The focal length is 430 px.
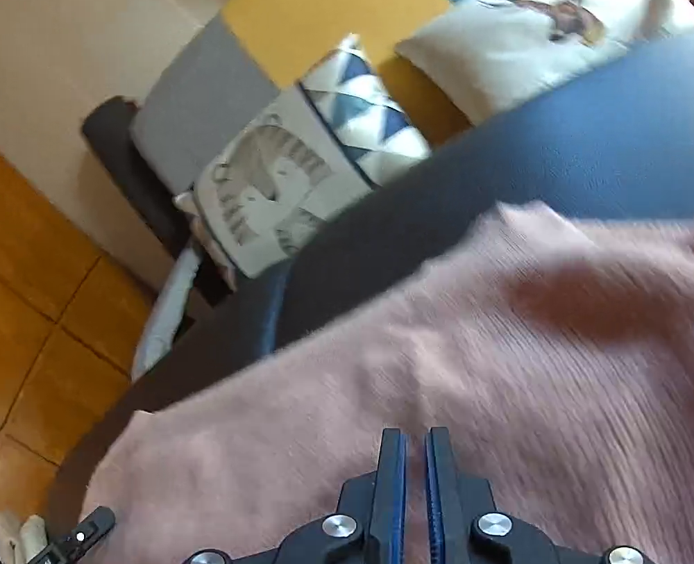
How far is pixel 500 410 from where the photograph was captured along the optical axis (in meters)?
0.106

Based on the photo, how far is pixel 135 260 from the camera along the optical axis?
1.355 metres

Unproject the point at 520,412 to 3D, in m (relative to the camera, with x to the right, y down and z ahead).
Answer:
(0.045, 0.034, 0.102)

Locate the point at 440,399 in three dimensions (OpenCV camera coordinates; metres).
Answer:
(0.027, 0.035, 0.121)

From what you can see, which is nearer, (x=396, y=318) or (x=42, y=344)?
(x=396, y=318)

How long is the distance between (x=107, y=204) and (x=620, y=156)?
1.409 m

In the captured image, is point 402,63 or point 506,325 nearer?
point 506,325

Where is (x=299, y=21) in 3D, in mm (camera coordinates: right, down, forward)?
(-110, -510, 722)

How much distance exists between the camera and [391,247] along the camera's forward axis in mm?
281

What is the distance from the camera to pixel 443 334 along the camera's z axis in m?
0.144

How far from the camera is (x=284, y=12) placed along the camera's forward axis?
721 mm

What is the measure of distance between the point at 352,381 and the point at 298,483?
4.2cm

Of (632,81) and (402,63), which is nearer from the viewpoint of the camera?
(632,81)

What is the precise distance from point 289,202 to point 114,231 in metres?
0.867

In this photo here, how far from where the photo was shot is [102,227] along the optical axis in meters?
1.279

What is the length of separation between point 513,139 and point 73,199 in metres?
1.421

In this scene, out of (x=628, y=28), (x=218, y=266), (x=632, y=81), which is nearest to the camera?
(x=632, y=81)

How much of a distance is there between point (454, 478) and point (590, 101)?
27.5cm

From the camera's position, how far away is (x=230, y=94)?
0.810 meters

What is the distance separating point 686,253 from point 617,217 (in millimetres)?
83

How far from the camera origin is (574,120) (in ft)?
0.788

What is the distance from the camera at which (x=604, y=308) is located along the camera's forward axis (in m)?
0.103

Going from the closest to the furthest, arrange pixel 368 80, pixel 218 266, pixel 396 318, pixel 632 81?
pixel 396 318
pixel 632 81
pixel 368 80
pixel 218 266
